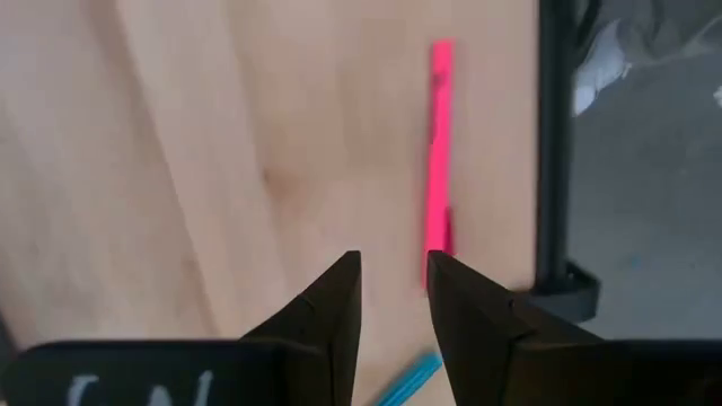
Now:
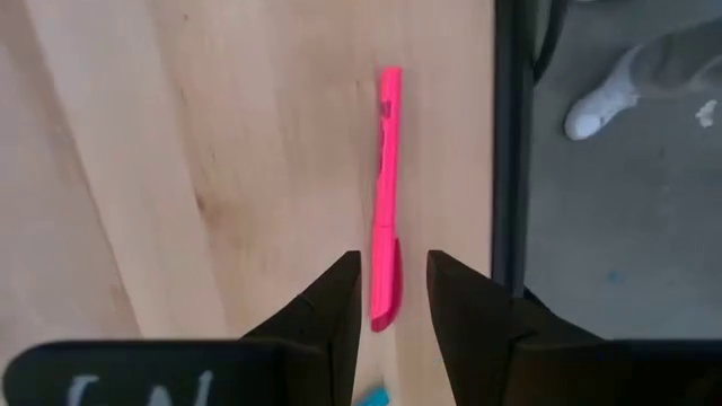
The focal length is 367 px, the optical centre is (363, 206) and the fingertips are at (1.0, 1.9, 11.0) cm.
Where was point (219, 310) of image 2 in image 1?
[279, 274]
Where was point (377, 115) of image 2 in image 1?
[430, 87]
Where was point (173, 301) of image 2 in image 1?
[238, 269]
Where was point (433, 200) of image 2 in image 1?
[482, 170]
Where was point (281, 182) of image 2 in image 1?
[340, 156]
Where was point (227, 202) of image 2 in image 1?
[290, 173]
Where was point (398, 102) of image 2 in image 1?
[451, 72]
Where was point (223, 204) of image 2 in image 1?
[286, 176]
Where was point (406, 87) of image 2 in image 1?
[458, 59]
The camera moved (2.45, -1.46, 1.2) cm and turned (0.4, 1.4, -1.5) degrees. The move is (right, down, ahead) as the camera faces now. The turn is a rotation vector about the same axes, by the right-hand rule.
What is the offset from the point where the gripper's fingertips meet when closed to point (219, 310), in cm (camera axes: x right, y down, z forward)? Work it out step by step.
Same point in image 1: (279, 274)
Lens distortion: small
Corrected for the turn = (279, 274) rotated by (-0.4, -1.4, 1.5) degrees = (268, 275)
Shift in x = 268 - 219 = 49 px
Pixels from centre = 268 - 363 = -95 px
Depth = (focal length * move right - pixels from centre * move ahead) / shift = (367 * 2.45 - (-95) * 1.2) / 49 = (899.15 - (-114)) / 49 = 1013.15 / 49 = 20.7 cm
Right of the camera = (x - centre x) * depth / focal length = (219 - 363) * 20.7 / 367 = -8.1 cm
Down from the camera = (y - centre y) * depth / focal length = (310 - 206) * 20.7 / 367 = 5.9 cm
Offset = (right, down, depth) - fingertips = (-8.1, 5.9, 20.7) - (1.0, 1.9, 11.0) = (-9.1, 4.0, 9.7) cm
Is that point where the fingertips would close? no
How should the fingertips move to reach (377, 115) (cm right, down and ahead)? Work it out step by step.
Same point in image 1: (430, 87)
Lens distortion: small
Corrected for the turn = (430, 87) rotated by (-0.4, -1.4, 1.5) degrees = (424, 92)
Shift in x = 424 - 377 = 47 px
Pixels from centre = 424 - 363 = 61 px
Depth = (focal length * move right - pixels from centre * move ahead) / shift = (367 * 2.45 - 61 * 1.2) / 47 = (899.15 - 73.2) / 47 = 825.95 / 47 = 17.6 cm
Right of the camera = (x - centre x) * depth / focal length = (377 - 363) * 17.6 / 367 = 0.7 cm
Down from the camera = (y - centre y) * depth / focal length = (115 - 206) * 17.6 / 367 = -4.4 cm
Offset = (right, down, depth) - fingertips = (0.7, -4.4, 17.6) - (1.0, 1.9, 11.0) = (-0.3, -6.3, 6.6) cm
Is that point where the fingertips would close? no
